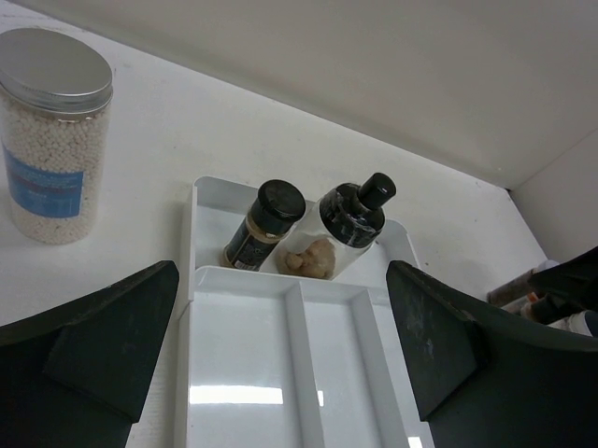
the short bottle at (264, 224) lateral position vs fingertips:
17 mm to the left
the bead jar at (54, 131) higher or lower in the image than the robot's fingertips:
Higher
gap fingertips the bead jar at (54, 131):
161 mm
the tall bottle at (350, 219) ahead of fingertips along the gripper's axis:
119 mm
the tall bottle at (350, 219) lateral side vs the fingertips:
Right
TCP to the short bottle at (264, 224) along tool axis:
104 mm
